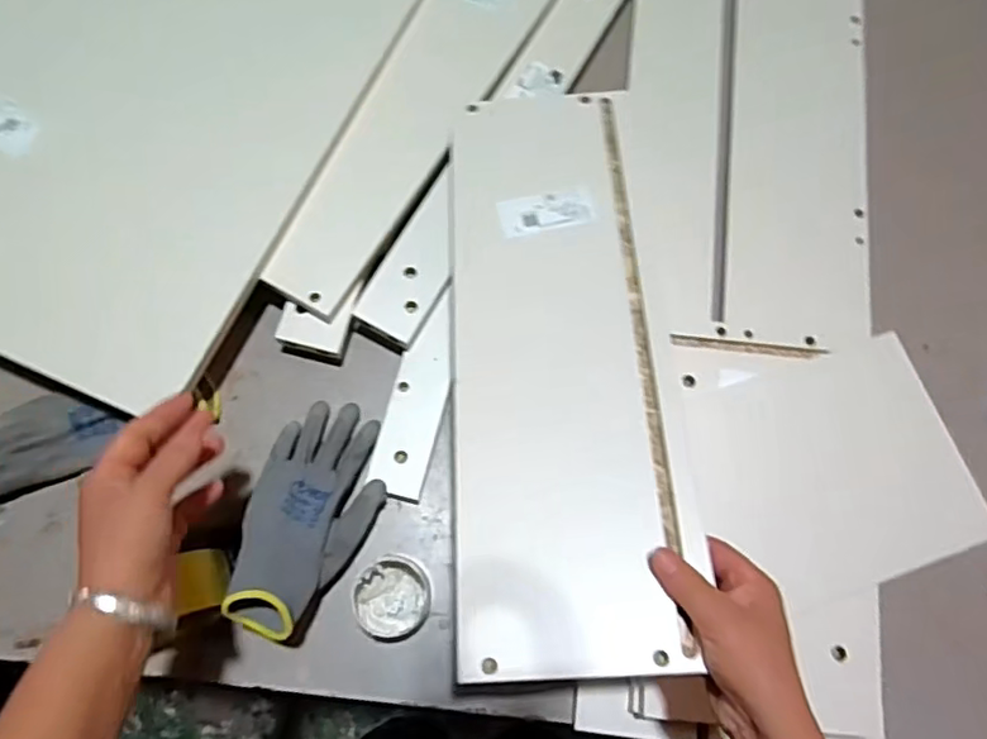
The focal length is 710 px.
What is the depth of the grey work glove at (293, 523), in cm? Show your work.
Edge pixels: (358, 406), (246, 629)
True size ≈ 20.9 cm
Size in pixels = √((358 - 246)² + (629 - 406)²) = 250 px
Distance from the camera = focal length × true size / size in pixels = 710 × 20.9 / 250 = 59.4 cm
